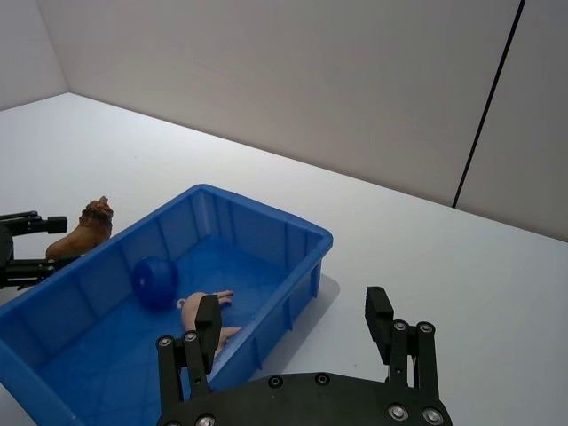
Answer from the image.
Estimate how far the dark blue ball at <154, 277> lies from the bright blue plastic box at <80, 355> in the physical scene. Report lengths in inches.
Approximately 3.6 inches.
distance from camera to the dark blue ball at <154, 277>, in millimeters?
The camera is 334 millimeters from the dark blue ball at <154, 277>.
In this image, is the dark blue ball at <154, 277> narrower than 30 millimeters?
No.
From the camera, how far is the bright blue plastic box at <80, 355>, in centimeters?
30.9 centimeters or so.
